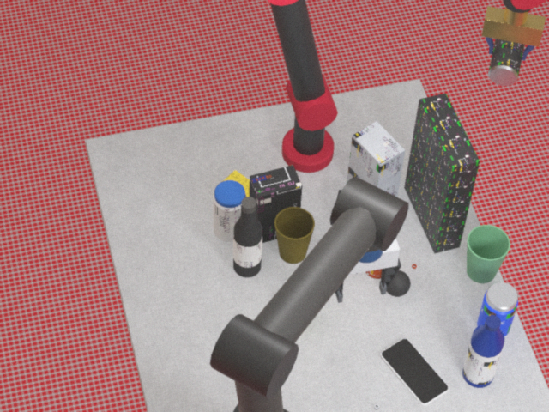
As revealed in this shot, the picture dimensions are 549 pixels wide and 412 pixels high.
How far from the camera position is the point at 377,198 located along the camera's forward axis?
8.659ft

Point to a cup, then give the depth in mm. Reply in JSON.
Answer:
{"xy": [485, 252], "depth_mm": 3092}

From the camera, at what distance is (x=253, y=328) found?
2.39 meters

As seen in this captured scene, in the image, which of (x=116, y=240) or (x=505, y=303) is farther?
(x=116, y=240)

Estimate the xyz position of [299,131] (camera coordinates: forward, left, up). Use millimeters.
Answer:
(3168, -56, 163)

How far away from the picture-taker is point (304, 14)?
112.49 inches

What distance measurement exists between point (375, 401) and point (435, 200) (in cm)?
44.4

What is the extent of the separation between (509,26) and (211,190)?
74.1cm

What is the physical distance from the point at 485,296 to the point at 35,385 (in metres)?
1.52

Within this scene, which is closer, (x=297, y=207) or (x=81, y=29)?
(x=297, y=207)

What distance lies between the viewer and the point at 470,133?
14.843 ft

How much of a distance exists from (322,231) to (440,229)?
265 millimetres

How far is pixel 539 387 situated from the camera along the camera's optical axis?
293.4 centimetres

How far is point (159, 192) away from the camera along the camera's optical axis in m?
3.19

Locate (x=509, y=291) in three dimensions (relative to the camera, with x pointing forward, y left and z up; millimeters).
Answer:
(2922, -476, -173)

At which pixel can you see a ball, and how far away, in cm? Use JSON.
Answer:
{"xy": [399, 285], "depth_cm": 301.0}

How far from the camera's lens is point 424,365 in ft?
9.67

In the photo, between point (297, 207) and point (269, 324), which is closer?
point (269, 324)

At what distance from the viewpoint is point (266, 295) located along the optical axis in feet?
9.99
